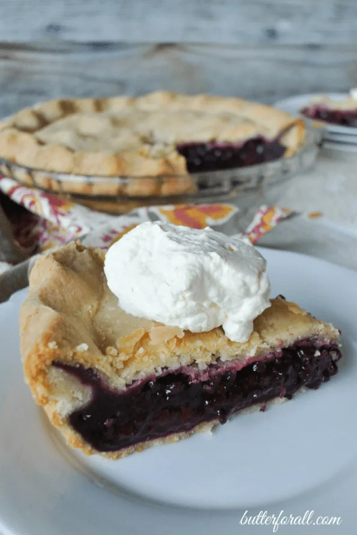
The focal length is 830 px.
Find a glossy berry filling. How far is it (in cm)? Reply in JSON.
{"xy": [192, 395], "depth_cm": 31.0}
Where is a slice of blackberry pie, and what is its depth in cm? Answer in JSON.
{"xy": [155, 360], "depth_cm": 29.4}
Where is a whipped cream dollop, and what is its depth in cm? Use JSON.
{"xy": [188, 278], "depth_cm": 28.3}
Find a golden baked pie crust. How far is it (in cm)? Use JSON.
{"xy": [123, 339], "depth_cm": 29.2}
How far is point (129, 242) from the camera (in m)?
0.304
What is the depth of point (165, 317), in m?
0.291
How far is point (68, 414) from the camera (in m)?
0.287
